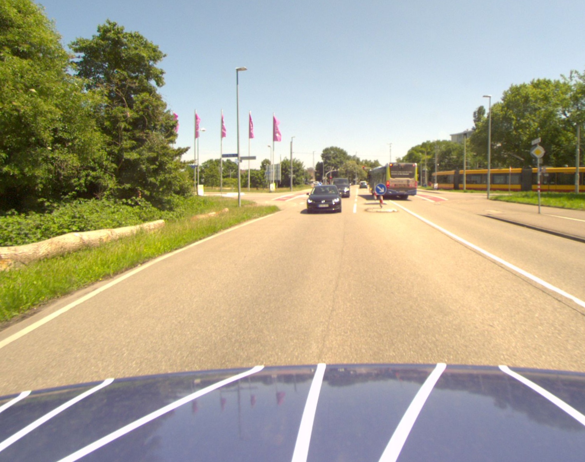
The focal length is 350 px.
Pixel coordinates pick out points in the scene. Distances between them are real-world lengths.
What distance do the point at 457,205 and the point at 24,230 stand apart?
22.4 m

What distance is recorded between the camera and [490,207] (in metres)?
20.7

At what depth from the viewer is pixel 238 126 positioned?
20.4 meters

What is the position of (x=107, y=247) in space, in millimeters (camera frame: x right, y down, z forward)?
(-4491, 349, 9300)

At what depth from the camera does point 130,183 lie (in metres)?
17.0

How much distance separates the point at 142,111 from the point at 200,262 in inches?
447

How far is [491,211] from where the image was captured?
18.1 m

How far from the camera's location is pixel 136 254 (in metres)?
8.37

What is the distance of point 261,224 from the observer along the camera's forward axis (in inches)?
572

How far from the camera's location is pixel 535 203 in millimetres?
19673

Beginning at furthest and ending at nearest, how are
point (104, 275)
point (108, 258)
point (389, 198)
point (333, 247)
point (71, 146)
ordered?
point (389, 198)
point (71, 146)
point (333, 247)
point (108, 258)
point (104, 275)

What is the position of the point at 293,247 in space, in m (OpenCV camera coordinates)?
(0.06, 0.40, 9.31)

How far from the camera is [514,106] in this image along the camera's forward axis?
2131 inches

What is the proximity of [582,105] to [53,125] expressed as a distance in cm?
6257

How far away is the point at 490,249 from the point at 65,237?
10.7 m

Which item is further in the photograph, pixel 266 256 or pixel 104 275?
pixel 266 256

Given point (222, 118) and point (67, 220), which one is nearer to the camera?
point (67, 220)

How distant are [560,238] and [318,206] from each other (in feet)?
33.5

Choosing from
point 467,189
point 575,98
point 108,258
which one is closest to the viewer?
point 108,258

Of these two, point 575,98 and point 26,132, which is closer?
point 26,132

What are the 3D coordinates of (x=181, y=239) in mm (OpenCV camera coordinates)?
(-2897, 190, 9781)

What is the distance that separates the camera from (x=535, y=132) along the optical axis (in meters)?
52.2

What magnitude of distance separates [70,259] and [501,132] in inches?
2593
